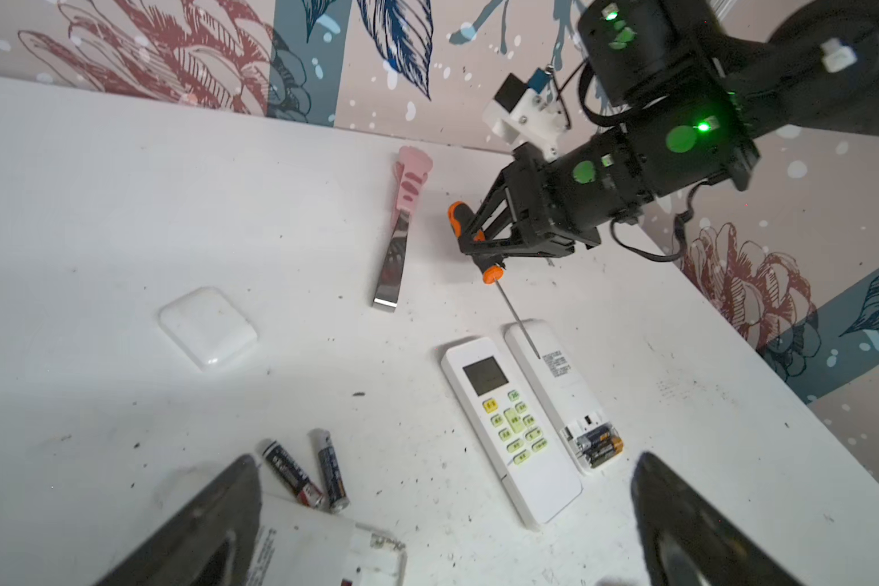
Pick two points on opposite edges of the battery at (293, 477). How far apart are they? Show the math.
True size ≈ 4.8 cm
Edge pixels: (263, 442), (320, 507)
Size in the image = √((320 − 263)² + (507 − 442)²) = 86 px
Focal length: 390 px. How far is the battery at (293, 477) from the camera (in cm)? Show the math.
Distance = focal length × true size / size in the image = 390 × 4.8 / 86 = 21.8 cm
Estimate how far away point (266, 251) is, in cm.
33.3
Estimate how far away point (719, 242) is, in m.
0.657
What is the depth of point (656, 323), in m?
0.504
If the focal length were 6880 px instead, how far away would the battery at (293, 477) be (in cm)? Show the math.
Distance = focal length × true size / size in the image = 6880 × 4.8 / 86 = 384.0 cm
